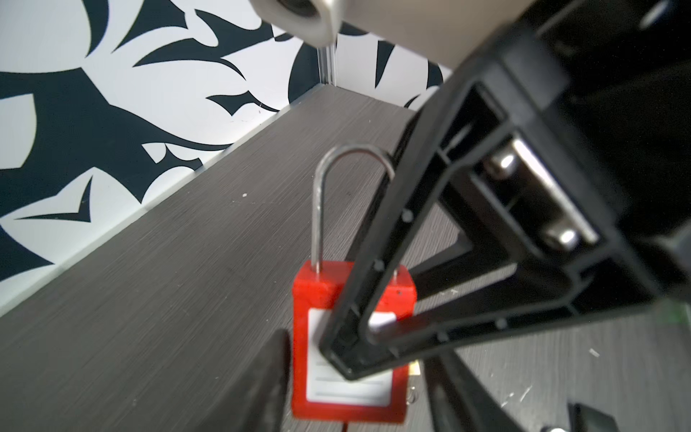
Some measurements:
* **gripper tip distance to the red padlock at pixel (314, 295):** 3 centimetres
